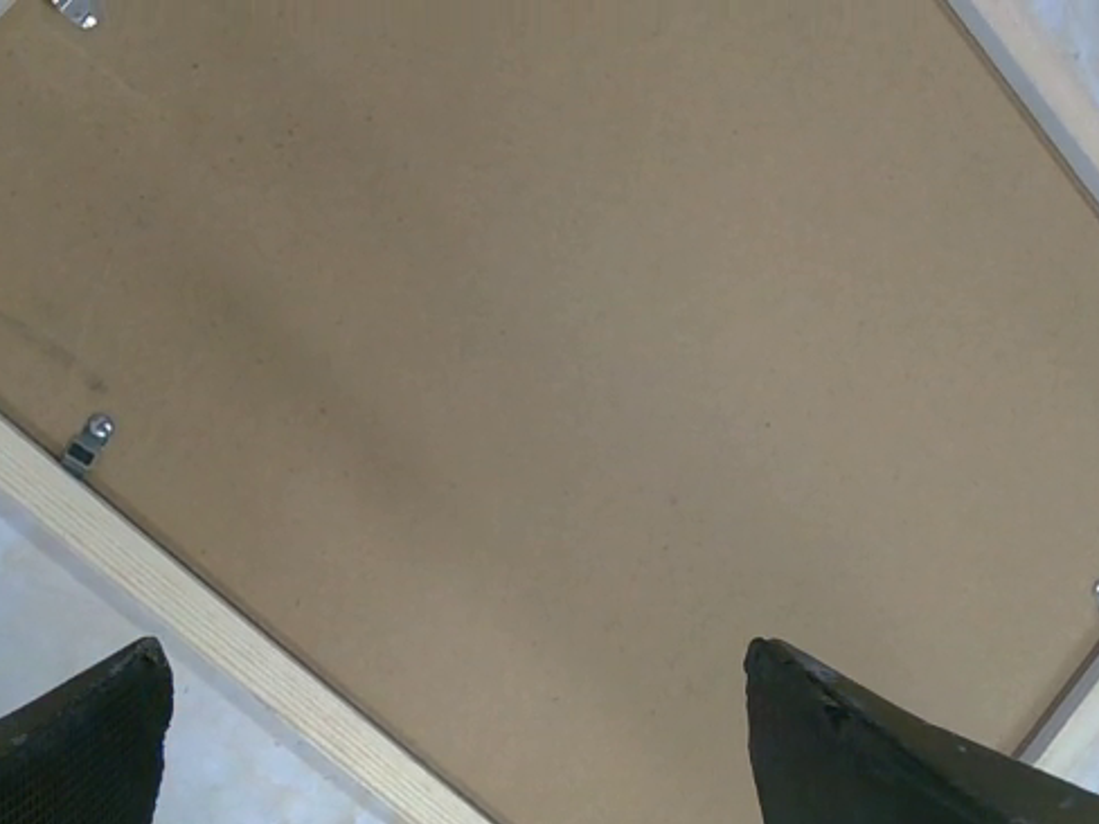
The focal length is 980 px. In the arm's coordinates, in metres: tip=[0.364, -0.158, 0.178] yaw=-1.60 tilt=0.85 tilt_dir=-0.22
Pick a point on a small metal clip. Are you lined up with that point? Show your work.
Small metal clip: pixel (82, 451)
Going straight down, the gripper lands at: (352, 584)
Error right in the picture ~ -0.078 m
Error up in the picture ~ 0.040 m
Picture right, in the arm's axes = (cos(yaw), sin(yaw)) = (cos(-1.60), sin(-1.60)) = (-0.029, -1.000)
Picture up, in the arm's axes = (-sin(yaw), cos(yaw)) = (1.000, -0.029)
Move = error right * picture right + error up * picture up = -0.078 * (-0.029, -1.000) + 0.040 * (1.000, -0.029) = (0.042, 0.077) m
Target = tip + move = (0.364, -0.158) + (0.042, 0.077) = (0.406, -0.081) m
Distance to move = sqrt(0.042**2 + 0.077**2) = 0.088 m
Lined up (within 0.02 m)? 0.088 >= 0.02, so no
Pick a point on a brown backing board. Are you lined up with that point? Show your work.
Brown backing board: pixel (613, 361)
Going straight down, the gripper lands at: (352, 584)
Error right in the picture ~ 0.082 m
Error up in the picture ~ 0.071 m
Picture right, in the arm's axes = (cos(yaw), sin(yaw)) = (cos(-1.60), sin(-1.60)) = (-0.029, -1.000)
Picture up, in the arm's axes = (-sin(yaw), cos(yaw)) = (1.000, -0.029)
Move = error right * picture right + error up * picture up = 0.082 * (-0.029, -1.000) + 0.071 * (1.000, -0.029) = (0.069, -0.084) m
Target = tip + move = (0.364, -0.158) + (0.069, -0.084) = (0.433, -0.242) m
Distance to move = sqrt(0.069**2 + (-0.084)**2) = 0.109 m
Lined up (within 0.02 m)? 0.109 >= 0.02, so no
